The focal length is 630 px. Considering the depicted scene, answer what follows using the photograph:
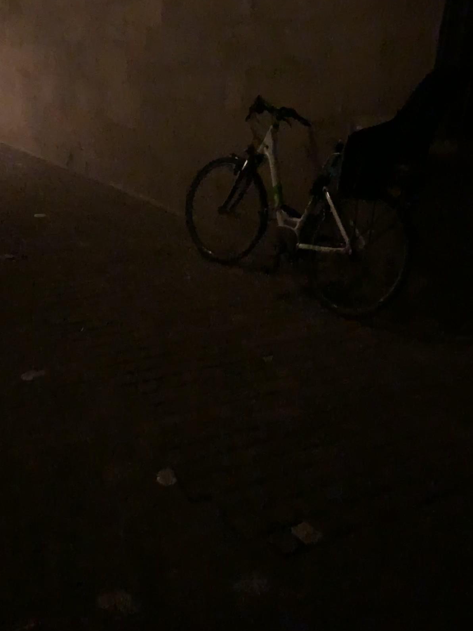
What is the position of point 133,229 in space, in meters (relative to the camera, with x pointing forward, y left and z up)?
(4.93, 0.81, 0.68)

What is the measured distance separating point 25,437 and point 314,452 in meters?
1.06

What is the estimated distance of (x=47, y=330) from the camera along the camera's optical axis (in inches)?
127

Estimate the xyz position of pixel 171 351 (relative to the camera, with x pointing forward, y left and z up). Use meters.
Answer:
(3.04, 0.31, -0.17)

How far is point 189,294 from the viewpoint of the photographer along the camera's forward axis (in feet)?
12.2

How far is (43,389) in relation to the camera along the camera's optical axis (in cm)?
266

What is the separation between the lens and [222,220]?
4412 mm

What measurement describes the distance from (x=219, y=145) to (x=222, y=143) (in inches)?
1.8

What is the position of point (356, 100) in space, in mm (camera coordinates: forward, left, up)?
(3805, -723, 1293)

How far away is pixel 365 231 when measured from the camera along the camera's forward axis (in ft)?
12.3

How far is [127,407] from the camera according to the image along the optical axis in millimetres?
2558

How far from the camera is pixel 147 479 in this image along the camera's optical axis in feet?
7.02

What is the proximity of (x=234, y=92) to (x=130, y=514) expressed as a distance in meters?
3.56

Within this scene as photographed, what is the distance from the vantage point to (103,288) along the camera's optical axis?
3.76 meters

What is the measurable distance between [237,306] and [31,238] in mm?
1928

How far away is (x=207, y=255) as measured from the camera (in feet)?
14.2

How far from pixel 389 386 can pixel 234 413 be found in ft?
2.35
